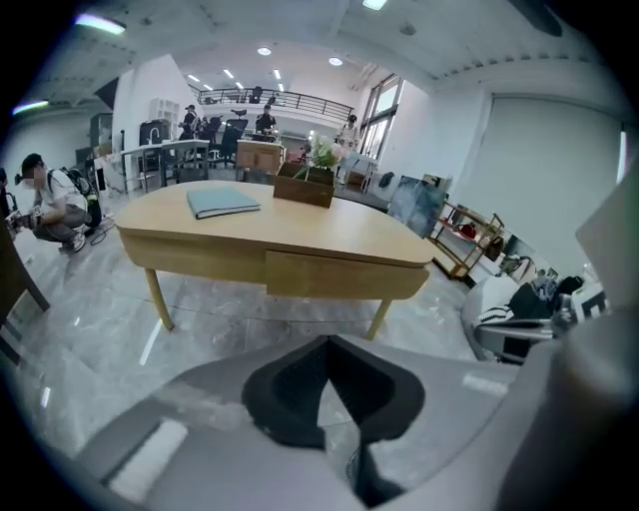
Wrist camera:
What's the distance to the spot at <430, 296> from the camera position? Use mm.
966 mm.
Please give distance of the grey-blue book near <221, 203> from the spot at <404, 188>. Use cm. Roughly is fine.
I get 206 cm.
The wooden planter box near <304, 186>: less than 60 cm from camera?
yes
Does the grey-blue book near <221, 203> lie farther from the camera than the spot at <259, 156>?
no
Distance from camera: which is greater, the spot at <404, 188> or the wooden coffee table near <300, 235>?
Probably the spot at <404, 188>.
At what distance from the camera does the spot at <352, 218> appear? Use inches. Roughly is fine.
It's about 18 in away.
